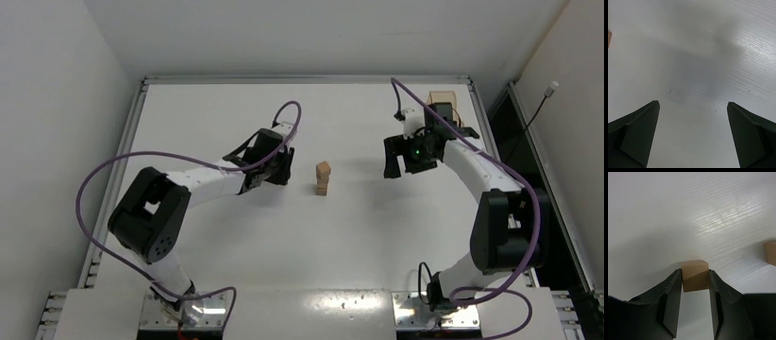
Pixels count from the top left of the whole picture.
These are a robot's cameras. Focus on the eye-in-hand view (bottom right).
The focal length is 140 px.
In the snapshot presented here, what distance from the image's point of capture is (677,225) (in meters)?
0.175

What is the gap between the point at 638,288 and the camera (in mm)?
184

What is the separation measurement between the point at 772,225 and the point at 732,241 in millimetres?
59

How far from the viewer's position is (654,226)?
0.572 ft

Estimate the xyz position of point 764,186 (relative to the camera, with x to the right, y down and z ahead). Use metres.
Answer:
(0.094, -0.091, 0.171)

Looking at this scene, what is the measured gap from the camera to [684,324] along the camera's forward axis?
7.62 inches

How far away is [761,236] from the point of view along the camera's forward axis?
0.591 feet

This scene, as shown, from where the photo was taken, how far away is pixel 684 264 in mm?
149

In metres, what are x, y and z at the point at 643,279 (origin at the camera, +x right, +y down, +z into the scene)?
(-0.063, 0.031, 0.183)

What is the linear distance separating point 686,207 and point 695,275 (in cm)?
8.6

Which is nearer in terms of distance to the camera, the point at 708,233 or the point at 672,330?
the point at 672,330

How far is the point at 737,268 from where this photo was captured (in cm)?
18.5

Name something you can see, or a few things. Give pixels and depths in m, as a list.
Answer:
- single wood block [695, 275]: 0.145 m

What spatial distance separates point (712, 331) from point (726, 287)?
0.137 meters

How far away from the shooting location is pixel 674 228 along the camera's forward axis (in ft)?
0.575

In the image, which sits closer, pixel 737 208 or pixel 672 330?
pixel 672 330

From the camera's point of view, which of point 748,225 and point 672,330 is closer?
point 672,330

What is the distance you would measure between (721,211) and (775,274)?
0.118 metres
